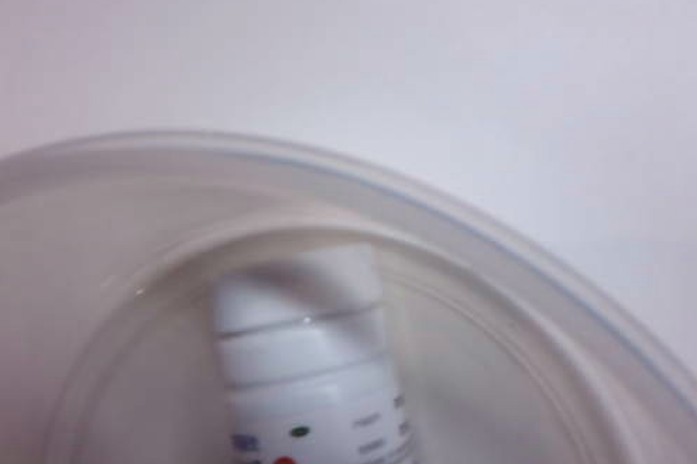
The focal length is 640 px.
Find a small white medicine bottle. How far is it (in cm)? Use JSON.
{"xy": [306, 413], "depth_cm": 10.1}
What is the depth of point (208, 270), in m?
0.147
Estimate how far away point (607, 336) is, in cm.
12.7
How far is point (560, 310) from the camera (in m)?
0.130
